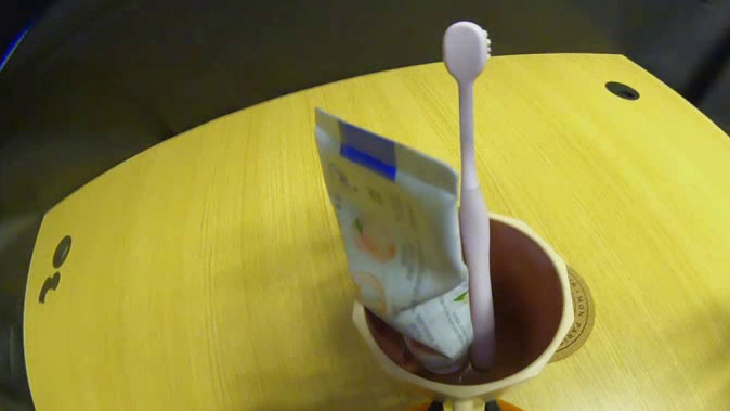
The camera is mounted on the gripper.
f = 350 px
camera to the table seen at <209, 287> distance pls 11.3 in
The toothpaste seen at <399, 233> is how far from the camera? 3.3 in
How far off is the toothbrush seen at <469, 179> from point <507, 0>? 15.6 in
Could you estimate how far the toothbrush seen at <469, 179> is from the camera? 4.3 in
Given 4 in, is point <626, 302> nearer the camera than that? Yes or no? No
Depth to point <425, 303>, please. 3.7 in
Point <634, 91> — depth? 15.3 in
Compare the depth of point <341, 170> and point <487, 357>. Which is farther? Point <487, 357>
